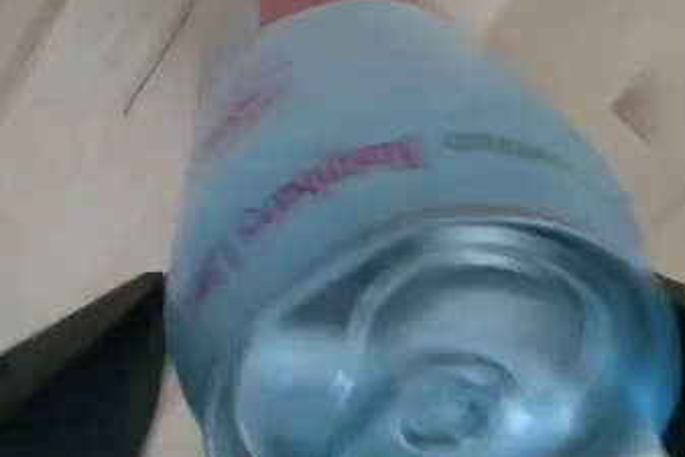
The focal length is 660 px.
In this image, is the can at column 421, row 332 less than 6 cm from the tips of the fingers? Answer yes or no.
yes
